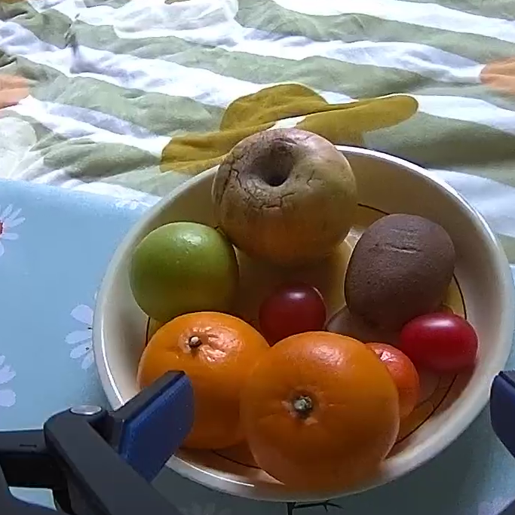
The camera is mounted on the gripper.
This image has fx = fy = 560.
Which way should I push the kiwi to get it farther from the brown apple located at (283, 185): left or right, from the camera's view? right
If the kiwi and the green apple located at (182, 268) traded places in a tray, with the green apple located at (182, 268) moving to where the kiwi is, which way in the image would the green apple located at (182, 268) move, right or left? right
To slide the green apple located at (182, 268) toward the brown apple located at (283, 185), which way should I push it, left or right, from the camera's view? right
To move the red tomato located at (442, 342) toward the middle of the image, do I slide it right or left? left
